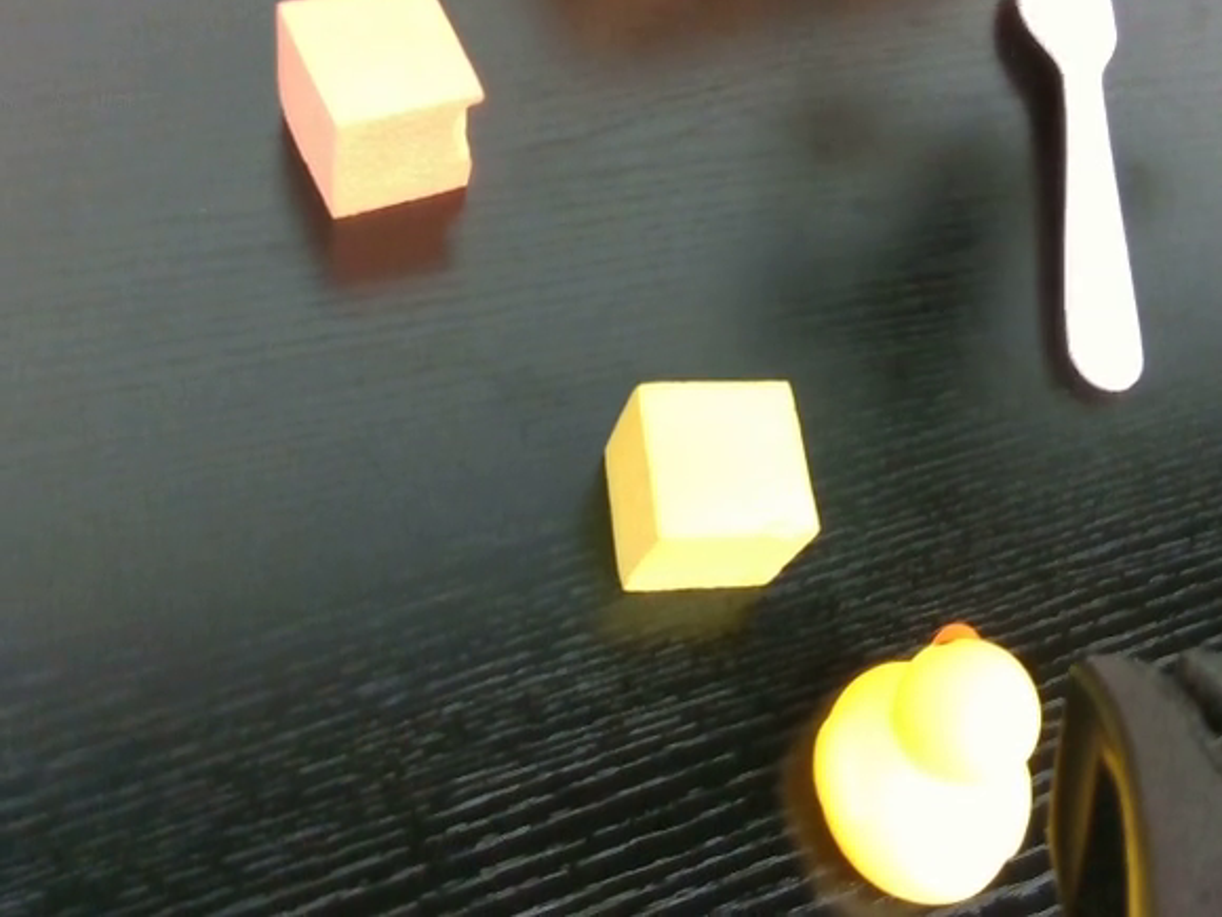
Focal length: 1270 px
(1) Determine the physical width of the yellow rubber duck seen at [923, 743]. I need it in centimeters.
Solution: 5.0
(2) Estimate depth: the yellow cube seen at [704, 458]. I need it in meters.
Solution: 0.274
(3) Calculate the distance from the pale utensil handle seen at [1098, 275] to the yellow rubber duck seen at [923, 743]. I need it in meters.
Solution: 0.178
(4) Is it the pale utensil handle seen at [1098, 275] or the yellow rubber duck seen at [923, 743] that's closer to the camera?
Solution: yellow rubber duck
